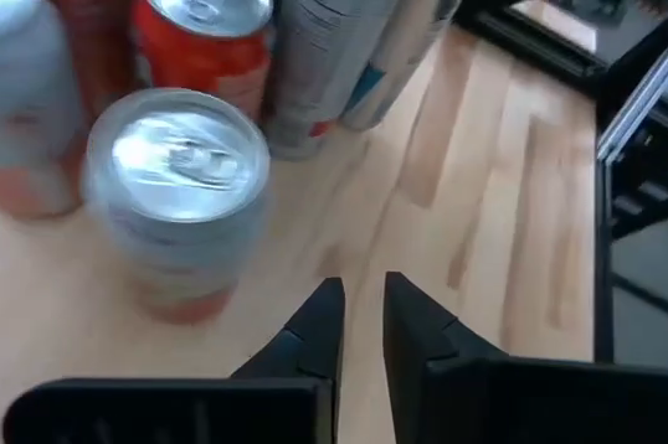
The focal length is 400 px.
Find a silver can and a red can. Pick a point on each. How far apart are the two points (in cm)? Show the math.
Silver can: pixel (176, 175), depth ≈ 13.4 cm
Red can: pixel (201, 39), depth ≈ 16.6 cm
Offset in the image plane ≈ 6.1 cm
Depth offset = 16.6 - 13.4 = 3.2 cm
Distance = sqrt(offset in the image plane^2 + depth offset^2) = sqrt(6.1^2 + 3.2^2) = 6.9 cm
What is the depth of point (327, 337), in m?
0.071
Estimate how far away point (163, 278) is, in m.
0.152
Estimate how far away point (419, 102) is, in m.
0.441
